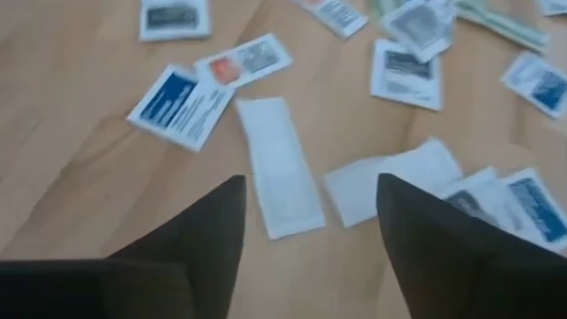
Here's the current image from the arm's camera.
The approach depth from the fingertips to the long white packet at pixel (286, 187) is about 81 millimetres.
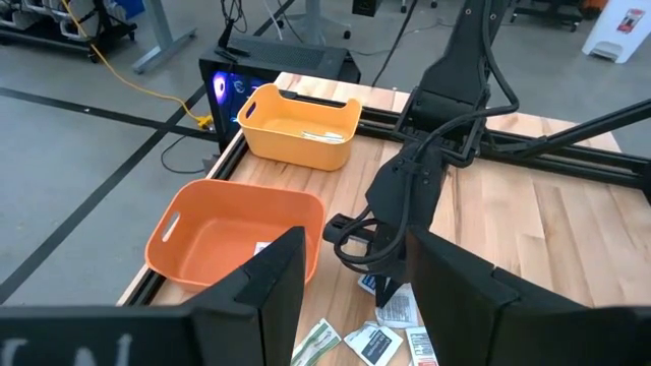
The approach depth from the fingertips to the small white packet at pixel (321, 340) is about 211 millimetres.
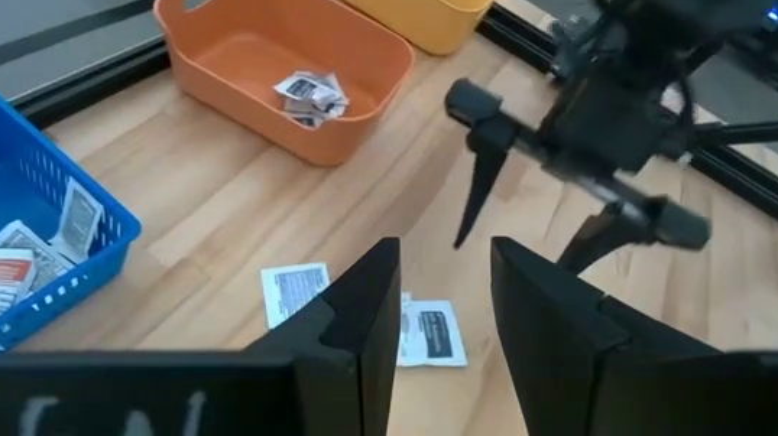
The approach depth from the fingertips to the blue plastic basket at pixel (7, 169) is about 209 millimetres.
